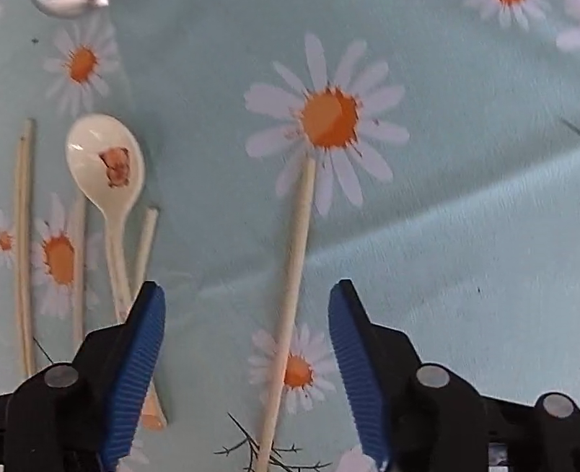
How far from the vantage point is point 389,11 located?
15.5 cm

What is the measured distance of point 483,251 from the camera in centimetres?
15.5

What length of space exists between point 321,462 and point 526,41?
194 millimetres

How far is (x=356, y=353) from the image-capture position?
9.6cm

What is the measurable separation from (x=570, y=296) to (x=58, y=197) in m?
0.244

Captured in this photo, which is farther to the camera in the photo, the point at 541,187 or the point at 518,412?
the point at 541,187

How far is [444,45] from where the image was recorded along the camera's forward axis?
5.92 inches

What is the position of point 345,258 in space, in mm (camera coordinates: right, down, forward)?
(21, 9, 171)

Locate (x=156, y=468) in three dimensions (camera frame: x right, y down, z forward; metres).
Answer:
(-0.068, 0.129, 0.210)

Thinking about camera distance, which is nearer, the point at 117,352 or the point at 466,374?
the point at 117,352

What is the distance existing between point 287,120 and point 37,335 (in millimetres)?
190

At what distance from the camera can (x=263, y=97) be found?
0.569 feet

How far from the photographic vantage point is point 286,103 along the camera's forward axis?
171 mm

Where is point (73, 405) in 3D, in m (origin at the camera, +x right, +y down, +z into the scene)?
(-0.039, 0.032, 0.071)

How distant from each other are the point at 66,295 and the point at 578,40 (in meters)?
0.270

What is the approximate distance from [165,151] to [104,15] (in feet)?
0.277

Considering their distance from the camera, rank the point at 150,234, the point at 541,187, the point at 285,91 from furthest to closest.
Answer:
the point at 150,234
the point at 285,91
the point at 541,187

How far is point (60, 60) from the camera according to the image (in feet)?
0.667

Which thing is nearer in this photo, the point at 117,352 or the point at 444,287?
the point at 117,352

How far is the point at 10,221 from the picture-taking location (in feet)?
0.738

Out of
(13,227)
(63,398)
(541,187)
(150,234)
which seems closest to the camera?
(63,398)

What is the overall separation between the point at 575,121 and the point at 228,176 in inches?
5.61

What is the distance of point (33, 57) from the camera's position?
0.688 ft
